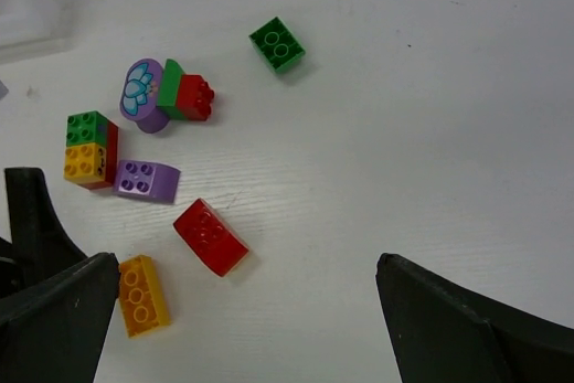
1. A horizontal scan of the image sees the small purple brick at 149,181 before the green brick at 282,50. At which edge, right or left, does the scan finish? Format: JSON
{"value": "right"}
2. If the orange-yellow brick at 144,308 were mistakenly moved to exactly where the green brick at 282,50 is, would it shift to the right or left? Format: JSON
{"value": "right"}
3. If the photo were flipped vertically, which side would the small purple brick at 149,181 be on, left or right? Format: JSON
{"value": "left"}
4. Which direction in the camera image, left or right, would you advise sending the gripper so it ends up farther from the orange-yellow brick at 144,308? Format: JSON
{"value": "right"}
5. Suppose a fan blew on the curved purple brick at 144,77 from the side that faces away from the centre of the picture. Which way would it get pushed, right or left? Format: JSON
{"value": "right"}
